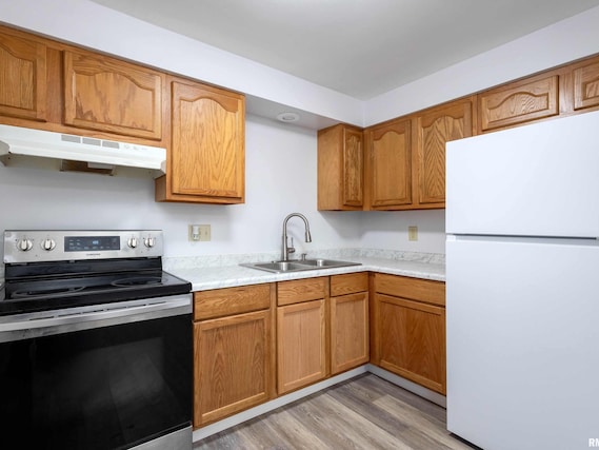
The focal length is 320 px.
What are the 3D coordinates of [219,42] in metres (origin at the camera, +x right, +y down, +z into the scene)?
(-0.50, -1.13, 1.93)

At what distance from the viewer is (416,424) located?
6.10 ft

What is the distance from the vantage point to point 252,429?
1.80 metres

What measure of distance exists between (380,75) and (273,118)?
89 cm

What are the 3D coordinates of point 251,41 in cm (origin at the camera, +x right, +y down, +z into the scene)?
(-30, -113, 193)

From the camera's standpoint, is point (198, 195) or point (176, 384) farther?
point (198, 195)

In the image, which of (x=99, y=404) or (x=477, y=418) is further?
(x=477, y=418)

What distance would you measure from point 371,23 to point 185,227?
5.56ft

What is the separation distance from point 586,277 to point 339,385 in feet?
5.37

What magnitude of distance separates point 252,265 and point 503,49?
7.18 ft

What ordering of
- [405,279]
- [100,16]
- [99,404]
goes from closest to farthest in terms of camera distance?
[99,404]
[100,16]
[405,279]

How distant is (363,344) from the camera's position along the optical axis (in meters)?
2.43

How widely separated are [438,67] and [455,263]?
4.91 ft

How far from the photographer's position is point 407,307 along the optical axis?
7.17 ft

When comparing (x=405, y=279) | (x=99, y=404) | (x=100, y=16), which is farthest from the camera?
(x=405, y=279)

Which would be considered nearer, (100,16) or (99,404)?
(99,404)

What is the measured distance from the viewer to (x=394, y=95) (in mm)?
2650

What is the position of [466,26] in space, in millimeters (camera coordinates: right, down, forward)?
(952, -1131, 1846)

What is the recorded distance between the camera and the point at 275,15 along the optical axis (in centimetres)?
171

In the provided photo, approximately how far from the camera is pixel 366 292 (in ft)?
8.02

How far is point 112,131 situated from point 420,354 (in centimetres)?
229

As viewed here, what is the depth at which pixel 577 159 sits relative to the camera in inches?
51.5

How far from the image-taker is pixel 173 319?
4.95 feet
